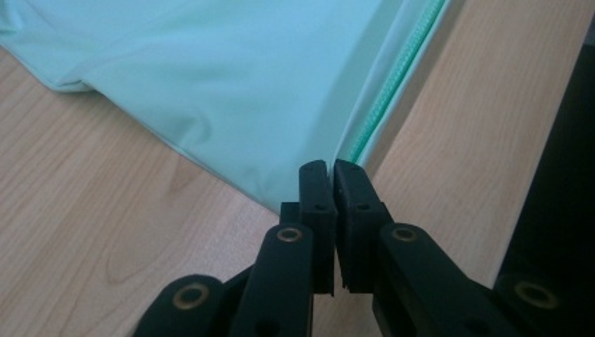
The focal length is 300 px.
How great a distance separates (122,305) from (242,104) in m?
0.095

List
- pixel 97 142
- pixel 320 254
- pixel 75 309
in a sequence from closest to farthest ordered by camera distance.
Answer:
pixel 320 254 → pixel 75 309 → pixel 97 142

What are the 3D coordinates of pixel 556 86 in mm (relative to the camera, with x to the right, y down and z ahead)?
(123, -38, 142)

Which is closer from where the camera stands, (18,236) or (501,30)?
(18,236)

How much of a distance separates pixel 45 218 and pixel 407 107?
17.0 centimetres

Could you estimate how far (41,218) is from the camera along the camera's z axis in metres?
0.132

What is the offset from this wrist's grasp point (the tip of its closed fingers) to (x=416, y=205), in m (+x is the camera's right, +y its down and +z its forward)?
(0.039, 0.009, 0.013)

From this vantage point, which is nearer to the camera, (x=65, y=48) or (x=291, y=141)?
(x=291, y=141)

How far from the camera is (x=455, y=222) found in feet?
0.402

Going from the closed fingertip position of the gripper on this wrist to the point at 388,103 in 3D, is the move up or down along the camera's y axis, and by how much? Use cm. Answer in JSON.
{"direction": "up", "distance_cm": 3.5}

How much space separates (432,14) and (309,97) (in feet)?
0.266

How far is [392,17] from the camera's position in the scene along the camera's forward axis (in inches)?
6.00

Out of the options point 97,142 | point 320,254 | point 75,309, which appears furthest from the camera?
point 97,142

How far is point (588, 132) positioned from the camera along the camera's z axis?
0.443 ft

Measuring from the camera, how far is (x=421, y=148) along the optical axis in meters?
0.134

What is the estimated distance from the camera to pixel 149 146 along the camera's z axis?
14.2 cm

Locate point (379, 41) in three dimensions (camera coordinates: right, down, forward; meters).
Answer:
(0.041, -0.062, 0.148)

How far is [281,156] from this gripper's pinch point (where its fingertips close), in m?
0.022

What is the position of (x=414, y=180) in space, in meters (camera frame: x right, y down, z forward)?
(0.051, 0.005, 0.130)

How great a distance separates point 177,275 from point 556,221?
156 mm

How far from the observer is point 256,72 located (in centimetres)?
14.4

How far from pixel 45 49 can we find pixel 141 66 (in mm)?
63

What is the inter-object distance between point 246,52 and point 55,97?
0.101 metres

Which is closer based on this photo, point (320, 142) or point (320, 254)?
point (320, 254)

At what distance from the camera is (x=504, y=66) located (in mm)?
147

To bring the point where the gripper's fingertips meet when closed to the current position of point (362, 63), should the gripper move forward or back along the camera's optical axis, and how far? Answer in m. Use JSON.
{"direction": "forward", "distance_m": 0.030}

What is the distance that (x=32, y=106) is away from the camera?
0.153 m
